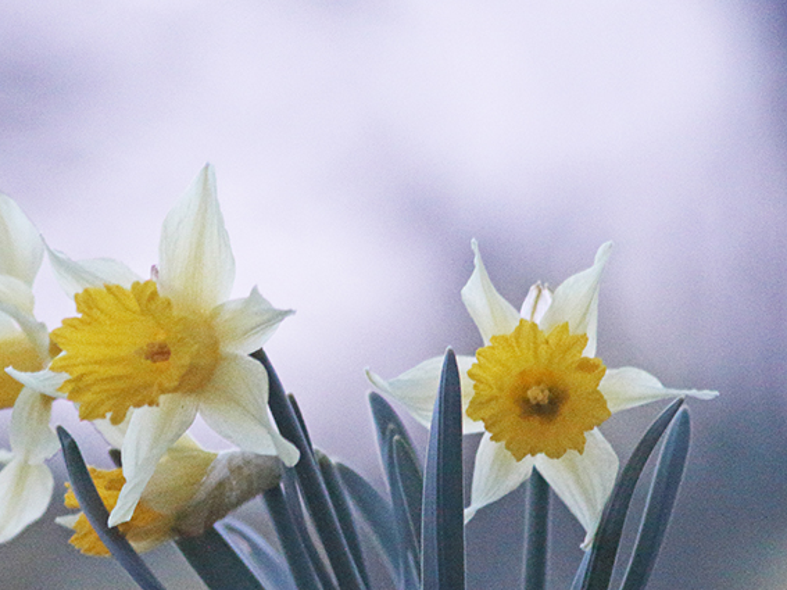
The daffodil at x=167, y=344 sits 27.2 cm from the camera.
